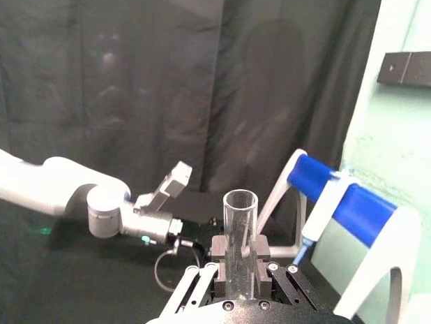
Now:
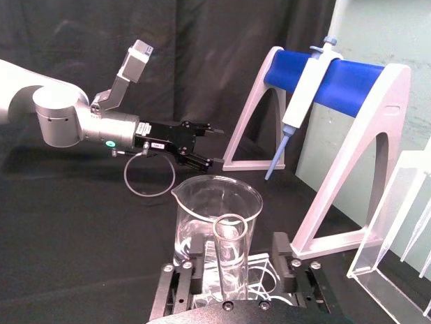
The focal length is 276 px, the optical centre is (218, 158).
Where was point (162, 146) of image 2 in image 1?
[191, 244]
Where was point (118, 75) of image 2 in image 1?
[161, 190]
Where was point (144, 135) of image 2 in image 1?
[175, 234]
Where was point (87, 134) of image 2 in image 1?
[127, 230]
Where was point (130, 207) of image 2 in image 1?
[156, 298]
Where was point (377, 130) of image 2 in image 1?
[391, 264]
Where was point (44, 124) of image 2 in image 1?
[92, 219]
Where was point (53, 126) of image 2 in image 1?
[99, 222]
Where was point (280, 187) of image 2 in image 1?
hidden
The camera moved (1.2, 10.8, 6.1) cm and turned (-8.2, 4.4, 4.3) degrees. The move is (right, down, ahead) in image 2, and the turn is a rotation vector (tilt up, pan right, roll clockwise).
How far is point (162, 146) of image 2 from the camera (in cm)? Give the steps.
In image 1: (191, 244)
Lens distortion: small
Without the rotation = (191, 244) rotated by (8.2, -4.4, -4.3) degrees = (176, 205)
Parallax in y = 205 - 146 = 59 px
Pixels from centre = 205 - 158 = 47 px
Depth = (focal length * move down - pixels from centre * move ahead) / parallax = (276 * 10.8 - 47 * 6.1) / 59 = (2980.8 - 286.7) / 59 = 2694.1 / 59 = 45.7 cm
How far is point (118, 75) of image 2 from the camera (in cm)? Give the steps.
In image 1: (161, 190)
Lens distortion: small
Without the rotation = (161, 190) rotated by (8.2, -4.4, -4.3) degrees = (140, 156)
Parallax in y = 156 - 75 = 81 px
Pixels from centre = 156 - 158 = -2 px
Depth = (focal length * move down - pixels from centre * move ahead) / parallax = (276 * 10.8 - (-2) * 6.1) / 81 = (2980.8 - (-12.2)) / 81 = 2993 / 81 = 37.0 cm
